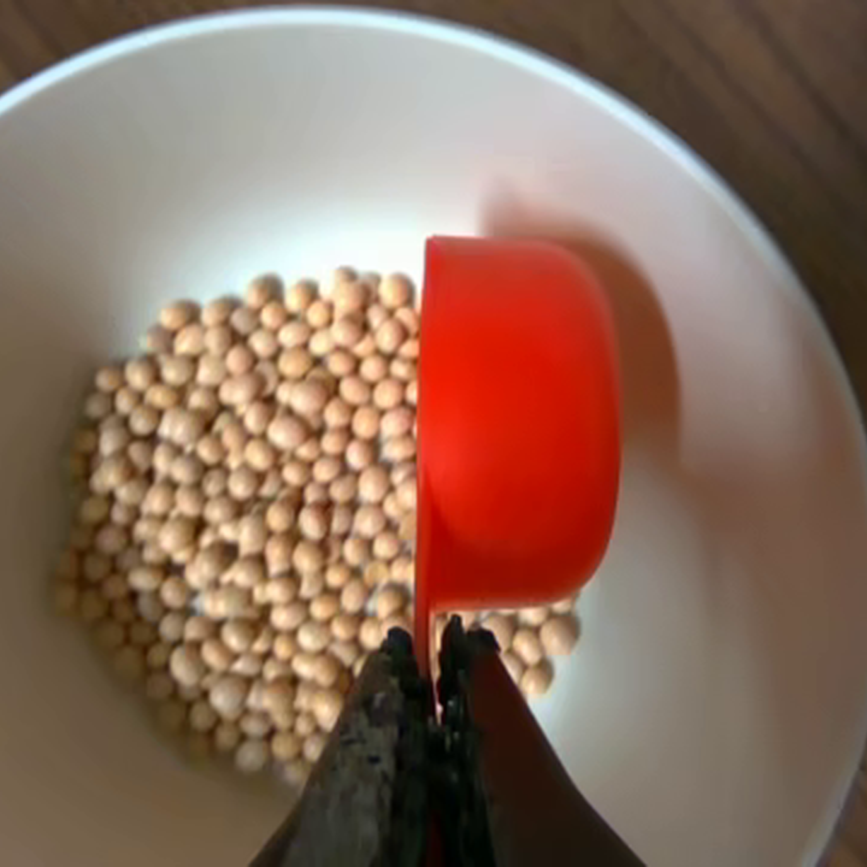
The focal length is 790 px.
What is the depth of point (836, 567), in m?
0.12
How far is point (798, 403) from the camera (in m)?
0.12
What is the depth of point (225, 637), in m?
0.17
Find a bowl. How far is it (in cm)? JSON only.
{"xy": [285, 140], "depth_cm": 13.9}
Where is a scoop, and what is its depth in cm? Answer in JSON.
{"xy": [521, 372], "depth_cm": 10.1}
